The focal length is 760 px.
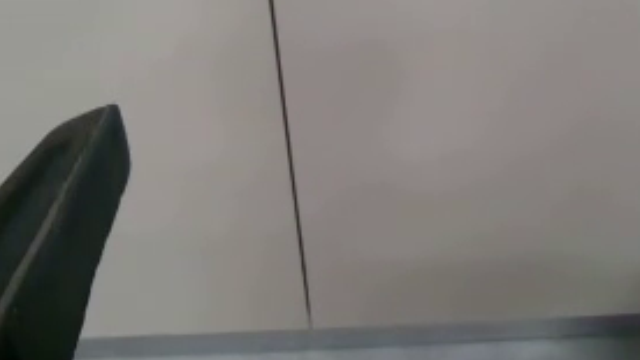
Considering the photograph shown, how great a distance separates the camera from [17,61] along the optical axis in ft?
1.69

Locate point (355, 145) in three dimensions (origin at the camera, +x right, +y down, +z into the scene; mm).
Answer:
(28, -27, 578)

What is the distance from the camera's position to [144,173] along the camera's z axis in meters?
0.59

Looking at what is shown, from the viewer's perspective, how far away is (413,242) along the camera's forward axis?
2.162ft

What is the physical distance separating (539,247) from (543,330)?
21.9 centimetres

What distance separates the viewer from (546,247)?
0.67 m

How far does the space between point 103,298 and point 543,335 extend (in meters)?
0.48

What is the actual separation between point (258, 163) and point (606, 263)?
33.8 cm

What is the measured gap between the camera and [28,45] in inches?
19.90

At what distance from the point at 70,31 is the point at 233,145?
0.464 ft

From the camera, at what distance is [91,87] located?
1.740 feet

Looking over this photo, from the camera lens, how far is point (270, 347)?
33.69 inches

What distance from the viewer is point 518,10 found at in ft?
1.64

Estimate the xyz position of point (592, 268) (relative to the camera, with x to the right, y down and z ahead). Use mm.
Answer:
(252, 81, 687)

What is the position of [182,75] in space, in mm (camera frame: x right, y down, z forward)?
(-95, -72, 527)

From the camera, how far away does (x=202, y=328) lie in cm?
73.4

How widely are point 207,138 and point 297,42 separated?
0.354 feet

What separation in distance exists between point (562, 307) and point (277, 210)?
0.31 metres
